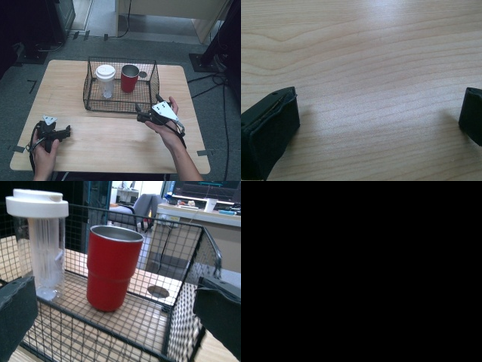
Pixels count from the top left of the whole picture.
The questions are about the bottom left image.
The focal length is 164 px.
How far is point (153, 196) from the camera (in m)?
3.228
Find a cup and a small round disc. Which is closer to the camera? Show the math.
Cup: pixel (113, 268), depth ≈ 24.1 cm
Small round disc: pixel (158, 291), depth ≈ 37.9 cm
Compare the depths: 24.1 < 37.9
Closer: cup
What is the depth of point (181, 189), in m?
1.586
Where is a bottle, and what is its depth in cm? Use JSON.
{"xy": [40, 252], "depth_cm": 24.0}
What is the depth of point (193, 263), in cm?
24.2
